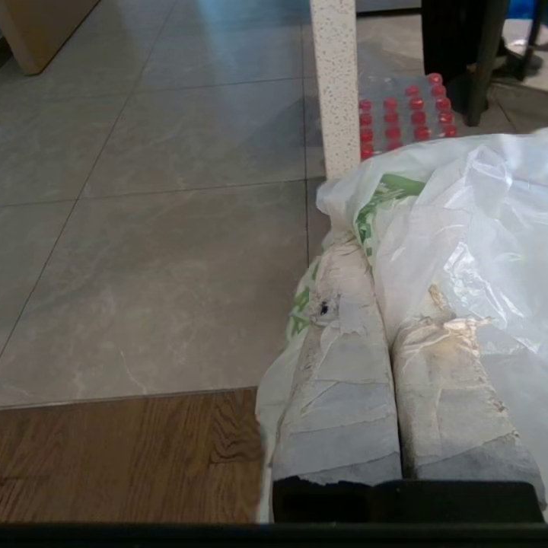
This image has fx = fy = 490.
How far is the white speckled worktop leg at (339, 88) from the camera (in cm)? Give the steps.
Physical span: about 3.9 cm
Endpoints: (319, 89), (357, 88)
Span in pixels = sqrt((357 - 319)^2 + (89 - 88)^2) = 38 px
Depth = focal length * physical span / span in pixels = 490 * 3.9 / 38 = 50.3 cm
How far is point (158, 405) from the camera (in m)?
0.859
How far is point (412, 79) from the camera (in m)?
1.212
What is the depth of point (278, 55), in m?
1.864
